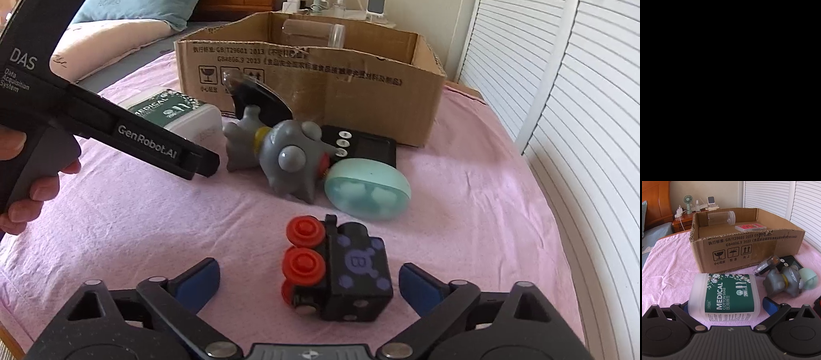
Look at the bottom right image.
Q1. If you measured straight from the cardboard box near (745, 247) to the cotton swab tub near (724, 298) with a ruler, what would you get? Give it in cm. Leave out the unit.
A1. 9.6

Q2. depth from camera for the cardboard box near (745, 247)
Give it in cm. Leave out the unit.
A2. 16.9

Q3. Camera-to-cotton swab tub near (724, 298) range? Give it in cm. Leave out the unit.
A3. 11.1

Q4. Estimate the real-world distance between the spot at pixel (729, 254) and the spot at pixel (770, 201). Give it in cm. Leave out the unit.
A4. 80.9

